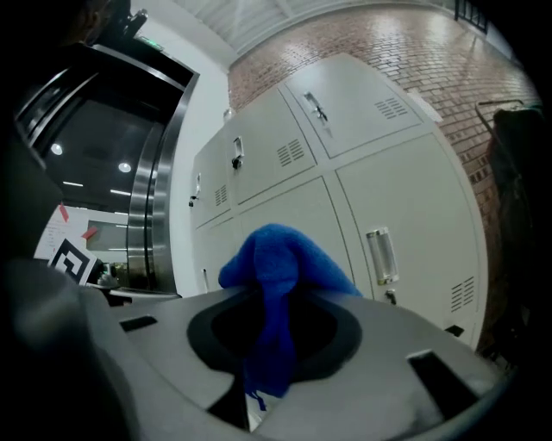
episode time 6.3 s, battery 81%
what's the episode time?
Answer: The episode time is 6.3 s.
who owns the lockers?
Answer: Can't tell who owns the lockers from a photo.
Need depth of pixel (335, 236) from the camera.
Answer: 25.0 cm.
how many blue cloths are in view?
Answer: just one
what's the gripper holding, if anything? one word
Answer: cloth
